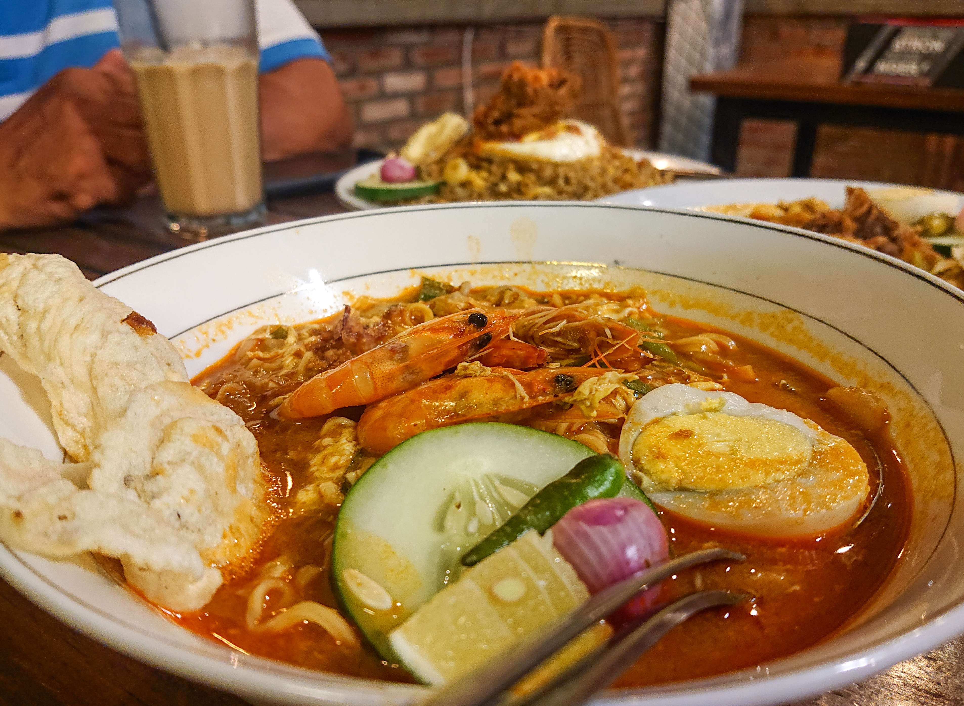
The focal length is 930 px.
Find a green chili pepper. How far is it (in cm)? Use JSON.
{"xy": [554, 503], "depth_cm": 17.4}
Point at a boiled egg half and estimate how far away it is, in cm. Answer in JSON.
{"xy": [742, 464], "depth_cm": 20.3}
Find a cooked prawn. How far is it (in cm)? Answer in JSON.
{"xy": [466, 402], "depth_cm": 22.4}
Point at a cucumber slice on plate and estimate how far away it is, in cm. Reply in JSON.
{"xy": [436, 515], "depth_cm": 18.2}
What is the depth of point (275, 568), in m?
0.19
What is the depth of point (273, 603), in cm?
18.1
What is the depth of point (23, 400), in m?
0.19
